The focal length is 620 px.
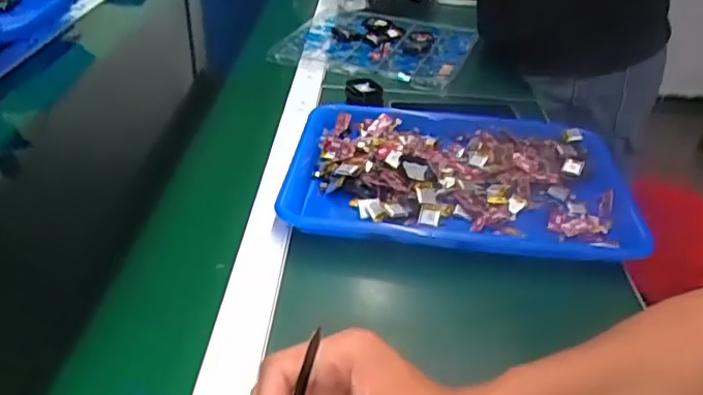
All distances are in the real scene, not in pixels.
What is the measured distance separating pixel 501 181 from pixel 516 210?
0.170 feet

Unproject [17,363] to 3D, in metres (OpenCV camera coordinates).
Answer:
(-0.644, 0.320, 1.193)

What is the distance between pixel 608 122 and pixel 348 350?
606 mm

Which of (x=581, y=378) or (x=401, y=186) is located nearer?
(x=581, y=378)

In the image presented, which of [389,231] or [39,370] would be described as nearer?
[389,231]

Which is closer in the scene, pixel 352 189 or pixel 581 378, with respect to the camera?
pixel 581 378

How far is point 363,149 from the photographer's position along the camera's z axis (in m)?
0.65

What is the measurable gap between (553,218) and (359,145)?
0.21 meters

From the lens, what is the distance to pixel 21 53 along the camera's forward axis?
925mm

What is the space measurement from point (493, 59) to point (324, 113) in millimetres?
327

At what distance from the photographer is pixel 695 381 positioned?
393 millimetres

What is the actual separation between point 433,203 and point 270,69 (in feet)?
1.45

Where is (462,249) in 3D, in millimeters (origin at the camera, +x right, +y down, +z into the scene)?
(100, 47, 557)

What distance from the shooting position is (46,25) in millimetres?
972

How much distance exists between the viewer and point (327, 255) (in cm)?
56.1

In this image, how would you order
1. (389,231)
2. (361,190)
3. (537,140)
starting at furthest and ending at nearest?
1. (537,140)
2. (361,190)
3. (389,231)

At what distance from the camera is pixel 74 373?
4.076ft

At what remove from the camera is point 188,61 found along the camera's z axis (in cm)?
176.2

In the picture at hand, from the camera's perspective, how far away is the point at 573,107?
830 millimetres

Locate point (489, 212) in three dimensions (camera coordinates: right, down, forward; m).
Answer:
(0.130, 0.014, 0.585)

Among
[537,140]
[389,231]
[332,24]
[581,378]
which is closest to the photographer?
[581,378]

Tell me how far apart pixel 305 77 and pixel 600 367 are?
0.61m

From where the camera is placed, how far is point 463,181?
24.57 inches
